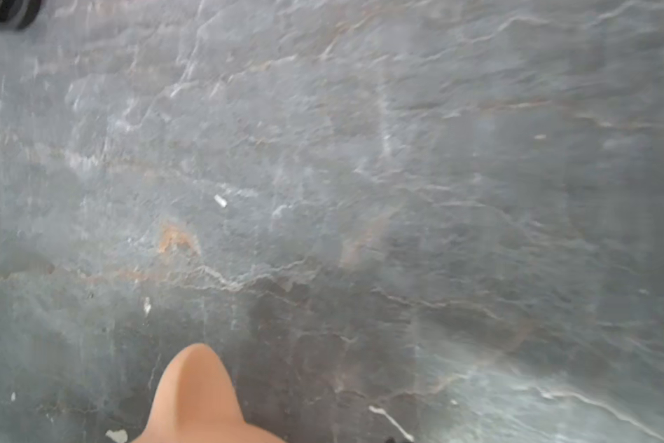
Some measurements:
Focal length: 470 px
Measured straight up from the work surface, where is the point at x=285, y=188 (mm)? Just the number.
0
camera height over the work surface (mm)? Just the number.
152
